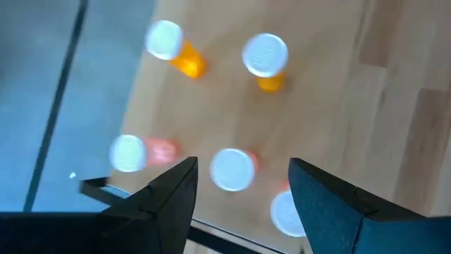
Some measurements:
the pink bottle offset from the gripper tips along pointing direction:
3 centimetres.
